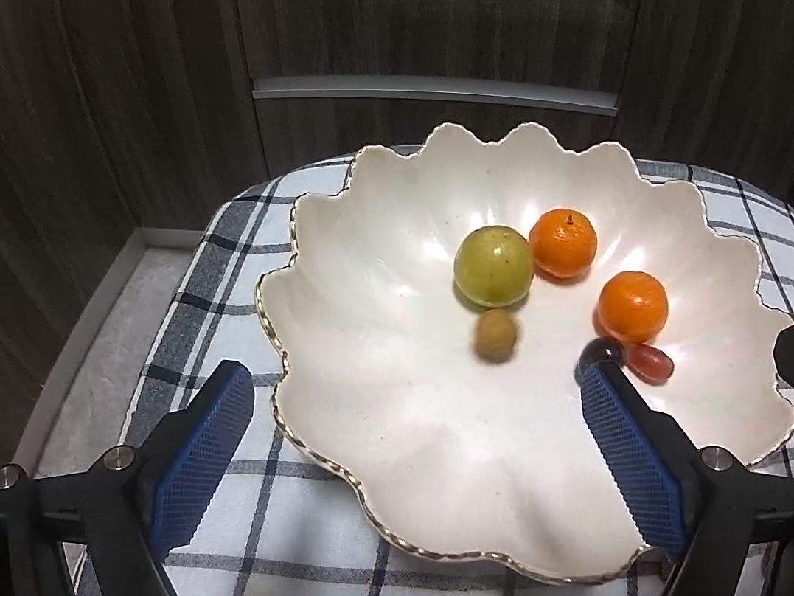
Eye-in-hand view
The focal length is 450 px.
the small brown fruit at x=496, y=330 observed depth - 0.240 metres
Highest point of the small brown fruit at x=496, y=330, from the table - 0.022 metres
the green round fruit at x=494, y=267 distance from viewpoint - 0.250 metres
